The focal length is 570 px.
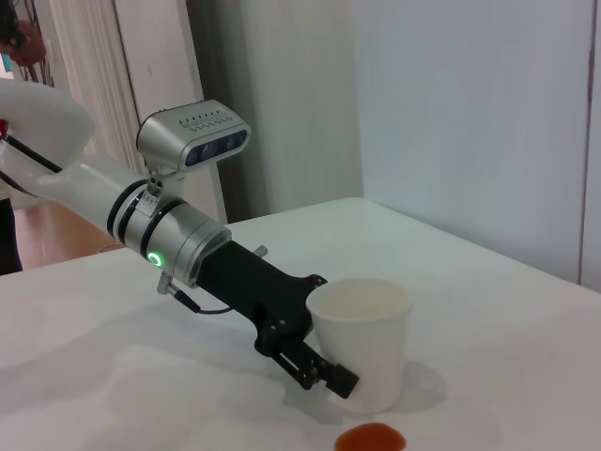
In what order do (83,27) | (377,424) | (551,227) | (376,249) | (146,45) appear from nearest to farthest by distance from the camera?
(377,424), (551,227), (376,249), (146,45), (83,27)

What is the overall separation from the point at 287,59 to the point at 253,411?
4.722ft

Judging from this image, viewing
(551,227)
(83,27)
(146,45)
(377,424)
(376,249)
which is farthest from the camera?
(83,27)

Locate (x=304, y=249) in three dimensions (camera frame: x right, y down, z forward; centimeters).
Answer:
(-0.3, 3.0, 77.0)

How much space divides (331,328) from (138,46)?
2.655 m

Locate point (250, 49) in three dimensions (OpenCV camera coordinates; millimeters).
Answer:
(-194, -614, 1968)

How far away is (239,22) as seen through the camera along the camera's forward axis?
6.569 feet

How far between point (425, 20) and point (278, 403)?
1.733 feet

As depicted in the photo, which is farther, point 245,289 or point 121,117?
point 121,117

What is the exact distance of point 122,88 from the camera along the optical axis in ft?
13.743

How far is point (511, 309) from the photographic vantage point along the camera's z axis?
566 mm

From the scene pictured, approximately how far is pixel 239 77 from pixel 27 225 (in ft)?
6.672

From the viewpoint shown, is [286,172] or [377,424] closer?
[377,424]

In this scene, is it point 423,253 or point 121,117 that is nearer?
point 423,253

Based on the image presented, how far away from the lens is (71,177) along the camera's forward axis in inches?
17.61

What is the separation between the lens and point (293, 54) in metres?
1.690

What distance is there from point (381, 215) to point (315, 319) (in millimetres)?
495

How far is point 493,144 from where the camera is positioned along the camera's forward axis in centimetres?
68.1

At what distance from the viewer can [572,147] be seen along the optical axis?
584 mm

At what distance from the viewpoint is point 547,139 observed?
23.98 inches

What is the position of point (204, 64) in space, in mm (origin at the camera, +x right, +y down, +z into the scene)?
(-428, -681, 2385)

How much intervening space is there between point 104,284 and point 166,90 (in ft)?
6.125

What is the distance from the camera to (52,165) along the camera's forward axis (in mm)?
455
